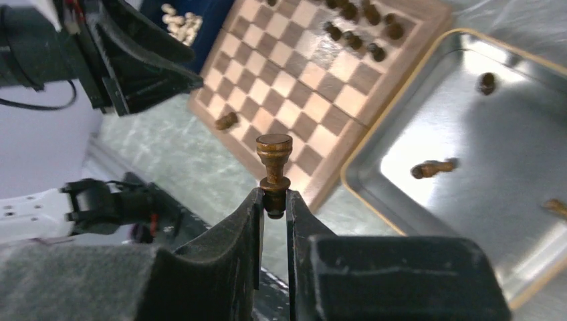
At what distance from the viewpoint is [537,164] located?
263mm

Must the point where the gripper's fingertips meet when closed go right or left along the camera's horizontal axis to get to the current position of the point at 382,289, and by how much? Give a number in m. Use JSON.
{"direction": "right", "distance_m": 0.016}

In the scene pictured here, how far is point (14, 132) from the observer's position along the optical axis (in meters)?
0.597

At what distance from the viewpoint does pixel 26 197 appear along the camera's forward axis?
1.339 feet

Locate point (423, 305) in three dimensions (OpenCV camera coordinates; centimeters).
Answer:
(1.4, 1.5, 3.0)

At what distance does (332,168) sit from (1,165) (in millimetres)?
703

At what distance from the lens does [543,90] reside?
26.2 centimetres

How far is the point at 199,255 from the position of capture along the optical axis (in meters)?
0.040

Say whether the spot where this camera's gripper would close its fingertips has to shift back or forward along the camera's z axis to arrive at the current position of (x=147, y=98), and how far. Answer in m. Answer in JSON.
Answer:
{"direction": "forward", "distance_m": 0.128}

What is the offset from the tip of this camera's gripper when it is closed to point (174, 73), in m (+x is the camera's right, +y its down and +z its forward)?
(-0.103, -0.099, 0.125)

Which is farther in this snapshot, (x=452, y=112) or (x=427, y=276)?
(x=452, y=112)

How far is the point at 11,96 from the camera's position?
1.877 feet

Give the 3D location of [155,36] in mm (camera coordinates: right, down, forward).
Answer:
(-132, -121, 285)

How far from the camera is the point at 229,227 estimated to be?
0.093 metres

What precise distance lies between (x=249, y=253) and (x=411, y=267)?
0.063 meters

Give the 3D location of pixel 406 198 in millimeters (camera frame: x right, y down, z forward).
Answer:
(131, 44, 322)

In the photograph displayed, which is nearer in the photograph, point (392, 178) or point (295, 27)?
point (392, 178)

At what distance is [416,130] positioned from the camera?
31.8cm

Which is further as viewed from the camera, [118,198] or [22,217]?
[118,198]

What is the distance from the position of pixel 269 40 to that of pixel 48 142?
591mm

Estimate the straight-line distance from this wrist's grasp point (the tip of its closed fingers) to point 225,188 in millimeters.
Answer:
340

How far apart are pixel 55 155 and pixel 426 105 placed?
2.590 feet

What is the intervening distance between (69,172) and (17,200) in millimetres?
362

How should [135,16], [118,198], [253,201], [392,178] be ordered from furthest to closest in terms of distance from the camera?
[118,198] > [392,178] > [135,16] > [253,201]

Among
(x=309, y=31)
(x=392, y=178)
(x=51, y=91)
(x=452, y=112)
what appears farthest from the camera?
(x=51, y=91)

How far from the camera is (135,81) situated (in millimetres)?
257
